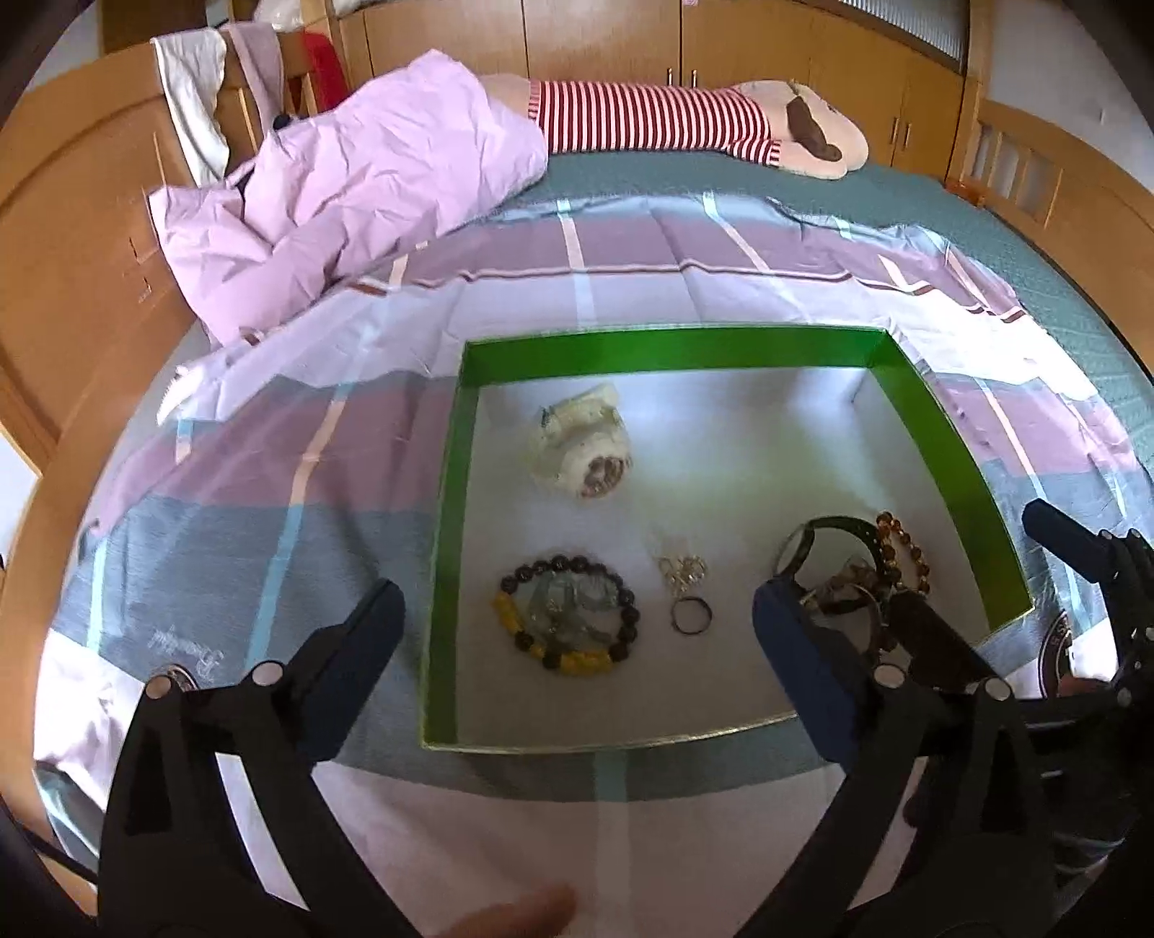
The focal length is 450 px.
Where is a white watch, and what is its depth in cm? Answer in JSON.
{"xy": [581, 450], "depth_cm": 22.8}
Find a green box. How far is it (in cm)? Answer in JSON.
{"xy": [671, 348], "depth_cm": 25.1}
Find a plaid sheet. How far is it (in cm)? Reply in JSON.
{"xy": [238, 519], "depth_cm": 25.5}
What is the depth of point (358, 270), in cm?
42.3
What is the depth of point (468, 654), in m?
0.202
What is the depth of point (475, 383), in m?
0.249
